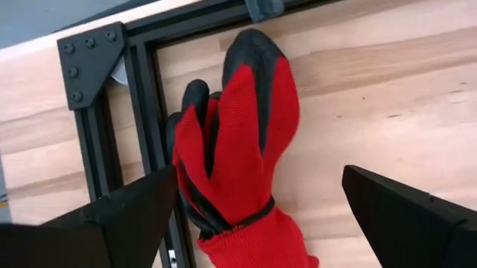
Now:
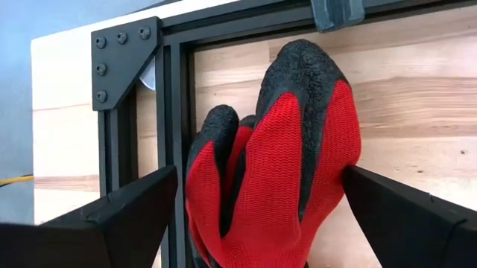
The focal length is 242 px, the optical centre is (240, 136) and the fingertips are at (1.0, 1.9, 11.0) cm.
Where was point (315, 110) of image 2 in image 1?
[265, 79]
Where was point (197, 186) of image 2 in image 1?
[185, 142]
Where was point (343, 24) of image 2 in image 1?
[270, 16]
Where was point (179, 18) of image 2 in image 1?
[140, 21]
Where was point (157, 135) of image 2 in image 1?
[135, 123]
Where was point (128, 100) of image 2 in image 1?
[102, 98]
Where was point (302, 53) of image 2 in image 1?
[251, 38]
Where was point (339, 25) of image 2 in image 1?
[268, 17]
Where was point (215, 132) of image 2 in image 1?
[194, 99]
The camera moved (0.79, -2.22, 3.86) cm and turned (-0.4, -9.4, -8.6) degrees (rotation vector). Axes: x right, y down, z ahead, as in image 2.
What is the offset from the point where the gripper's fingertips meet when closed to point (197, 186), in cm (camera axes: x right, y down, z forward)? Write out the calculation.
Match in image 1: (185, 142)
Lens distortion: small
Without the rotation = (185, 142) rotated by (0.4, 9.4, 8.6) degrees = (225, 135)
Shift in y = 135 - 186 = -51 px
Pixels from centre = 135 - 136 = -1 px
Depth = (focal length * move down - pixels from centre * move ahead) / shift = (242 * (-2.22) - (-1) * 3.86) / (-51) = (-537.24 - (-3.86)) / (-51) = -533.38 / (-51) = 10.5 cm
Right of the camera = (x - centre x) * depth / focal length = (197 - 240) * 10.5 / 242 = -1.9 cm
Down from the camera = (y - centre y) * depth / focal length = (186 - 136) * 10.5 / 242 = 2.2 cm
Offset = (right, down, depth) - fingertips = (-1.9, 2.2, 10.5) - (1.0, 1.9, 11.0) = (-2.9, 0.3, -0.5) cm
Between the fingers? maybe
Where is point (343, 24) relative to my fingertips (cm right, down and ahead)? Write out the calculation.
Match in image 1: (270, 16)
Lens distortion: small, but the shift is too small to rely on once the turn is undone
Depth by eye: about 12.3 cm
Right of the camera = (x - centre x) * depth / focal length = (343 - 240) * 12.3 / 242 = 5.2 cm
Down from the camera = (y - centre y) * depth / focal length = (24 - 136) * 12.3 / 242 = -5.7 cm
Offset = (right, down, depth) - fingertips = (5.2, -5.7, 12.3) - (1.0, 1.9, 11.0) = (4.2, -7.6, 1.3) cm
Between the fingers? no
